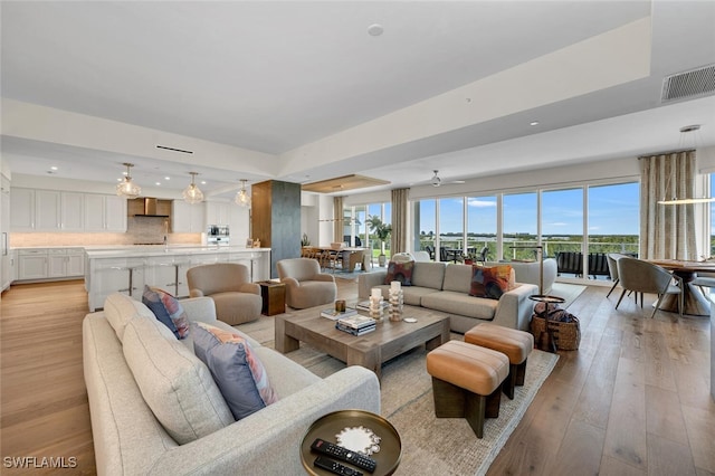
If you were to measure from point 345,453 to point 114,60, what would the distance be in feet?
11.9

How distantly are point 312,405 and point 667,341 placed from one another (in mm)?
4563

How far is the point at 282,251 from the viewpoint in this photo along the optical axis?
6.64 meters

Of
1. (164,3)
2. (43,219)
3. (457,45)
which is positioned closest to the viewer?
(164,3)

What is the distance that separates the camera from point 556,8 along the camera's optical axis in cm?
208

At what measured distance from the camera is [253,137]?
4.93m

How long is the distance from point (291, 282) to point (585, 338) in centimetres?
410

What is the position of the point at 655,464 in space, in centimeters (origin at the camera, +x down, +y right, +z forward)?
(130, 171, 171)

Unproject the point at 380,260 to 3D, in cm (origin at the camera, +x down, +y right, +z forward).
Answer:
(81, 81, 1061)

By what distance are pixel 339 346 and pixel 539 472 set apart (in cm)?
149

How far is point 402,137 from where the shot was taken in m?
3.81

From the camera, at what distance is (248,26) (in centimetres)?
226

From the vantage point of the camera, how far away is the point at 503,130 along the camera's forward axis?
3.34 m

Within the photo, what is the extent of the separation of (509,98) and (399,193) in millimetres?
7685

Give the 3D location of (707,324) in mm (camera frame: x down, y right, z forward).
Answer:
(1202, 4861, 4145)

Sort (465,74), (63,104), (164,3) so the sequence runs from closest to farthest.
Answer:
(164,3) < (465,74) < (63,104)

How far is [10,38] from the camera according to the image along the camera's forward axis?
240 centimetres

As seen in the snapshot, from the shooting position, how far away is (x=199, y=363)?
1104 millimetres

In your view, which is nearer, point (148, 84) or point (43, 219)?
point (148, 84)

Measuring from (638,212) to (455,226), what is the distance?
433cm

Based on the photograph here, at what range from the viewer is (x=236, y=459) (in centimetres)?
90

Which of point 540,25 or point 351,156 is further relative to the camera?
point 351,156
